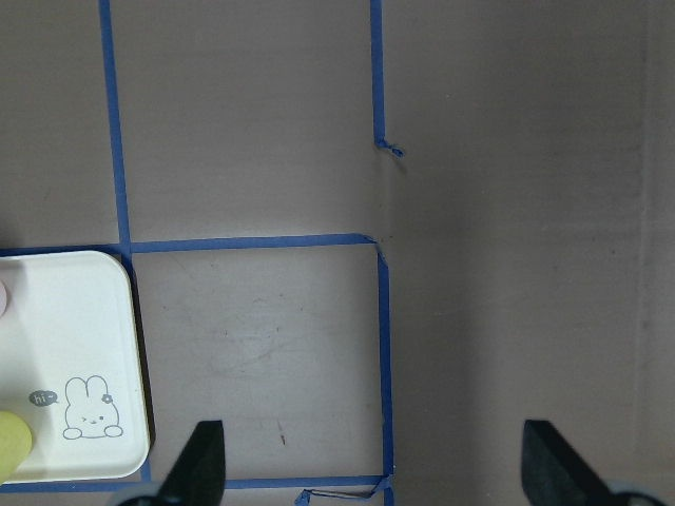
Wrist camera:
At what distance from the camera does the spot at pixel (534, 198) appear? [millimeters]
445

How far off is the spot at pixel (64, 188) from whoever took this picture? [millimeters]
451

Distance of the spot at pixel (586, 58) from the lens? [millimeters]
430

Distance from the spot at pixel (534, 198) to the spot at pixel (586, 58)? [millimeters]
130

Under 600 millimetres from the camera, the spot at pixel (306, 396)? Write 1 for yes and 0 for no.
1

